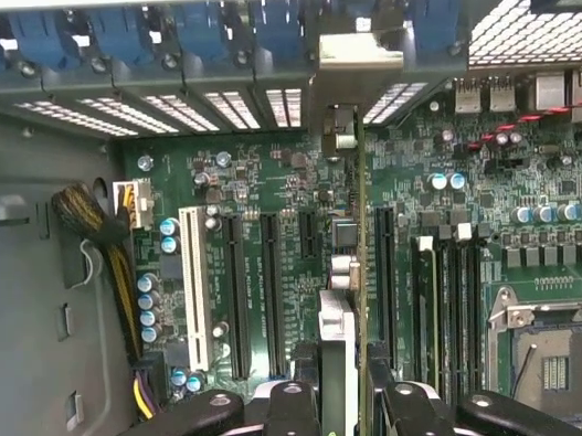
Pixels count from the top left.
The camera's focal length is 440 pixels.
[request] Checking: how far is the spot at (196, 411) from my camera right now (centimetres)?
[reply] 9.6 cm or so.
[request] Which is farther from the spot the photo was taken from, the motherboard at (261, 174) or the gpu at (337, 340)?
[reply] The motherboard is the farther one.
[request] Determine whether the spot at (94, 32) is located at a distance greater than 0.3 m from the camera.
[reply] No
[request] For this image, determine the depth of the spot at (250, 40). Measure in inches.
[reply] It's 4.8 in away.
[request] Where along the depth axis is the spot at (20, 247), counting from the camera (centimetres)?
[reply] It's about 15.7 cm away.
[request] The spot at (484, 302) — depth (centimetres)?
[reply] Looks like 23.5 cm.
